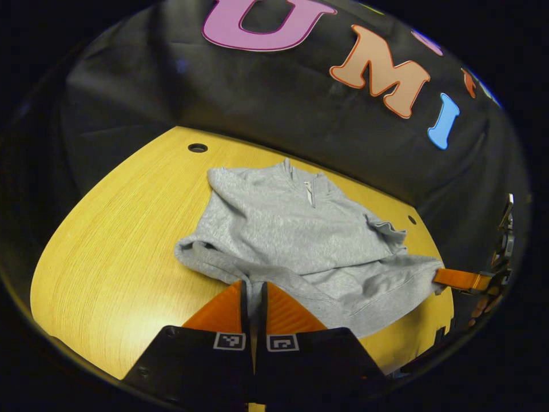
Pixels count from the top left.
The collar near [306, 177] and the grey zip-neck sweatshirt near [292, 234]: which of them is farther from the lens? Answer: The more distant is the collar.
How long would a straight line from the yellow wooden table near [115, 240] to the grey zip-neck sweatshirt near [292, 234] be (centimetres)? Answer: Approximately 27.0 cm.
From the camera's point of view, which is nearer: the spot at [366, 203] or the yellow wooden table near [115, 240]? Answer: The yellow wooden table near [115, 240] is nearer the lens.
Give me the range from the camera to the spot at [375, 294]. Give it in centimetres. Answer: Roughly 22.8 cm from the viewpoint.
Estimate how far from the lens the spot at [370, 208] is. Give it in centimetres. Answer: It's roughly 50.7 cm from the lens.
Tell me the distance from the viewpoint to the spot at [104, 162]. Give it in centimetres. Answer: Close to 38.4 cm.
